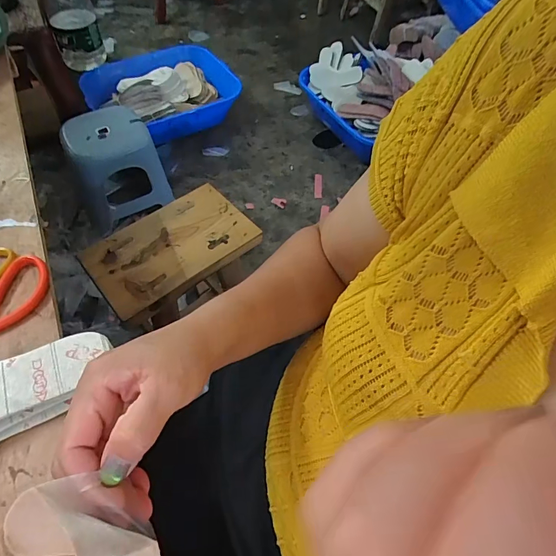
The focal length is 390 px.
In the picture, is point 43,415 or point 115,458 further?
point 43,415

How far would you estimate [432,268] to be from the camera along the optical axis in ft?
0.71

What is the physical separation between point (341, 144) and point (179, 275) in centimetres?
120.5

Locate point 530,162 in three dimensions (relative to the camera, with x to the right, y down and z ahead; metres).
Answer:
(0.111, -0.051, 0.183)

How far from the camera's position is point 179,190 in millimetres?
1498

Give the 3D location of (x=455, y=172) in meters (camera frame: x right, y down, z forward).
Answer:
(0.093, -0.056, 0.216)

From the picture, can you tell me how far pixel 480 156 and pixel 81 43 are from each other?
2206 millimetres

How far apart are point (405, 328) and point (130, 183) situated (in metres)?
1.27

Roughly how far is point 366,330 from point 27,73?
161.5 cm

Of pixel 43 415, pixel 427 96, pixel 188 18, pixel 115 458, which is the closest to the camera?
pixel 115 458

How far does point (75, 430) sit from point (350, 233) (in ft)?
0.88

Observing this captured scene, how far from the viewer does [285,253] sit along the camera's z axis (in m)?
0.39

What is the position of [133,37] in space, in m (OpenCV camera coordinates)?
(-0.852, -1.416, 2.195)

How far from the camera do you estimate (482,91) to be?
0.667ft

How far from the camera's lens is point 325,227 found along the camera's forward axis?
380 millimetres

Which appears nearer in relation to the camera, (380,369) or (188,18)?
(380,369)

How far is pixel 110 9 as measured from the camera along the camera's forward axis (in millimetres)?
2199

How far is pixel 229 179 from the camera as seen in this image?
1532mm

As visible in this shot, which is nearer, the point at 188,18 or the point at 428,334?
the point at 428,334

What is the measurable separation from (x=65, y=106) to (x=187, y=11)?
4.421 ft

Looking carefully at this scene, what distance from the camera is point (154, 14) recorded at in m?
2.29

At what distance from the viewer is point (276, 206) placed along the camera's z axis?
1.46 metres

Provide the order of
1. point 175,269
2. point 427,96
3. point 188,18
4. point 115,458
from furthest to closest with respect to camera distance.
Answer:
point 188,18 → point 175,269 → point 427,96 → point 115,458
